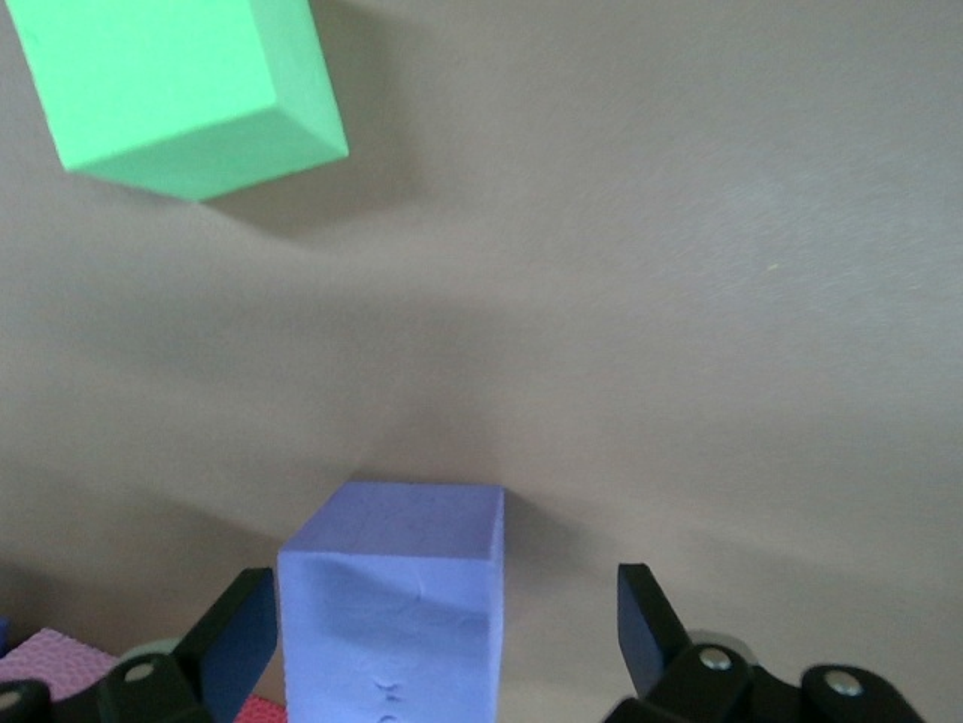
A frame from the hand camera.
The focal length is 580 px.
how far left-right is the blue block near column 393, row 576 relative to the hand 0.014 meters to the left
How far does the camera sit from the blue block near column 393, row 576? 0.159 meters
